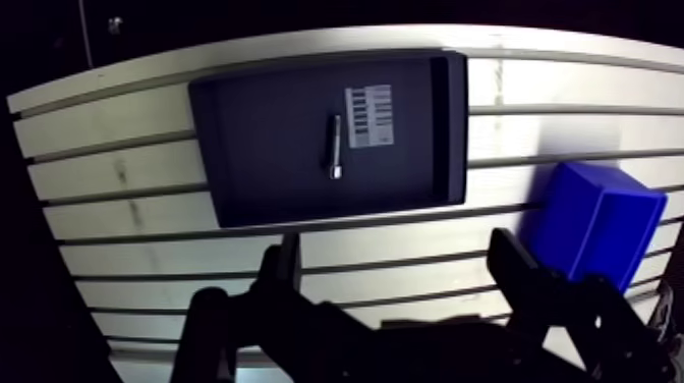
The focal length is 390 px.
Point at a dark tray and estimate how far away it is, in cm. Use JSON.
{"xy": [255, 173], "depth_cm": 32.7}
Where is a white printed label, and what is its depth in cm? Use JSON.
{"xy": [369, 115], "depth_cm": 30.7}
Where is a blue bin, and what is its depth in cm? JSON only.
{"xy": [601, 228], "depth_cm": 36.0}
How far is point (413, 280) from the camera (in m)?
0.39
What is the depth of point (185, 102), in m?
0.30
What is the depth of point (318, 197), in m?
0.34
